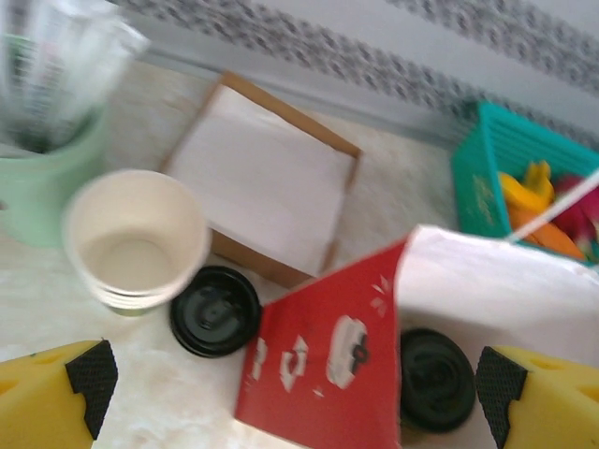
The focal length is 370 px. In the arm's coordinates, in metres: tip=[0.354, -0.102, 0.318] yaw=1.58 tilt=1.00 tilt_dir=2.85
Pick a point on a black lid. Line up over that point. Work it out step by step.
Black lid: pixel (215, 313)
Where the gripper would land: (155, 399)
Gap right in the image ~ 0.043 m
Gap up in the image ~ 0.081 m
Image right, in the arm's axes = (cos(yaw), sin(yaw)) = (cos(1.58), sin(1.58)) = (-0.009, 1.000)
Image up, in the arm's axes = (-sin(yaw), cos(yaw)) = (-1.000, -0.009)
Move = gap right * image right + gap up * image up = 0.043 * (-0.009, 1.000) + 0.081 * (-1.000, -0.009) = (-0.081, 0.042) m
New position = tip + move = (0.354, -0.102) + (-0.081, 0.042) = (0.273, -0.060) m
Distance to move = sqrt((-0.081)**2 + 0.042**2) = 0.091 m
Lined up before the move (within 0.02 m)? 0.091 >= 0.02, so no
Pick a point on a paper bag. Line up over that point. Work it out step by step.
Paper bag: pixel (321, 387)
Where the gripper would land: (155, 399)
Gap right in the image ~ 0.077 m
Gap up in the image ~ 0.004 m
Image right, in the arm's axes = (cos(yaw), sin(yaw)) = (cos(1.58), sin(1.58)) = (-0.009, 1.000)
Image up, in the arm's axes = (-sin(yaw), cos(yaw)) = (-1.000, -0.009)
Move = gap right * image right + gap up * image up = 0.077 * (-0.009, 1.000) + 0.004 * (-1.000, -0.009) = (-0.005, 0.077) m
New position = tip + move = (0.354, -0.102) + (-0.005, 0.077) = (0.349, -0.025) m
Distance to move = sqrt((-0.005)**2 + 0.077**2) = 0.077 m
Lined up before the move (within 0.02 m)? 0.077 >= 0.02, so no
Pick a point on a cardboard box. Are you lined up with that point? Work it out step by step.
Cardboard box: pixel (271, 268)
Where the gripper would land: (155, 399)
Gap right in the image ~ 0.096 m
Gap up in the image ~ 0.133 m
Image right, in the arm's axes = (cos(yaw), sin(yaw)) = (cos(1.58), sin(1.58)) = (-0.009, 1.000)
Image up, in the arm's axes = (-sin(yaw), cos(yaw)) = (-1.000, -0.009)
Move = gap right * image right + gap up * image up = 0.096 * (-0.009, 1.000) + 0.133 * (-1.000, -0.009) = (-0.134, 0.095) m
New position = tip + move = (0.354, -0.102) + (-0.134, 0.095) = (0.220, -0.007) m
Distance to move = sqrt((-0.134)**2 + 0.095**2) = 0.164 m
Lined up (within 0.02 m)? 0.164 >= 0.02, so no
